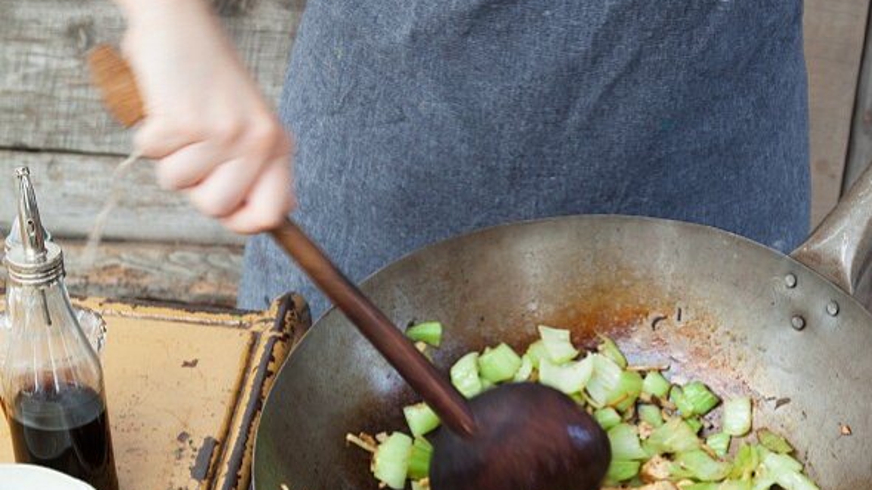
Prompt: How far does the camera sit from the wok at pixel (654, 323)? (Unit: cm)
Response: 137.1

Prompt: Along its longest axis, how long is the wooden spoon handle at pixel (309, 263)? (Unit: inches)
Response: 10.4

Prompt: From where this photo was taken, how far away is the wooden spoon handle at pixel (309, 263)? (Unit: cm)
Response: 118.2

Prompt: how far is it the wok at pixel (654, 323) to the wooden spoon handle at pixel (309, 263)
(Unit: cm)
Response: 26.0

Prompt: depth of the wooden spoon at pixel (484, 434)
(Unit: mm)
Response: 1255

